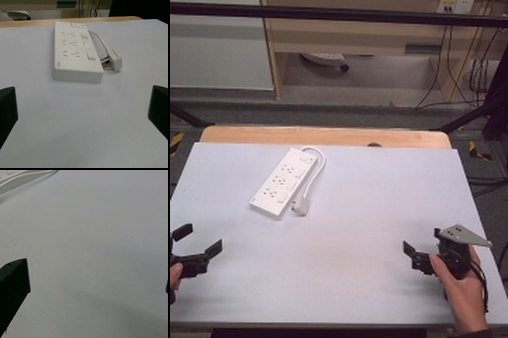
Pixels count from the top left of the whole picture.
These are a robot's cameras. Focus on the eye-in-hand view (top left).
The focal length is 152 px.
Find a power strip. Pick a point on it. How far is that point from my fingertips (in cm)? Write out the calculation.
Where the fingertips would meet: pixel (80, 92), depth ≈ 11.2 cm
Power strip: pixel (74, 52), depth ≈ 29.1 cm
Ahead = object depth − fingertip depth = 29.1 − 11.2 = 17.9 cm
Right of the fingertips ≈ 0.6 cm
Down from the fingertips ≈ -6.6 cm
Straight-line distance = √(ahead² + right² + down²) = √(17.9² + 0.6² + (-6.6)²) = 19.1 cm
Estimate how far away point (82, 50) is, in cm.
30.2
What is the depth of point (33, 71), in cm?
27.0
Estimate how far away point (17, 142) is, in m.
0.170
